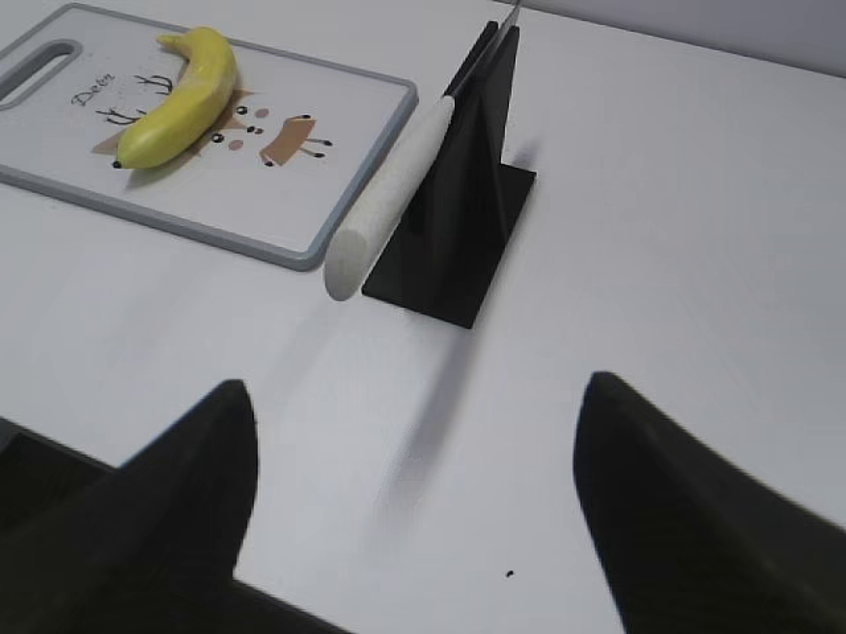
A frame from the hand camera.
Edge to edge, the handle seen at 365,230 spans 1.8 centimeters.
The depth of the handle seen at 365,230 is 25.9 centimeters.
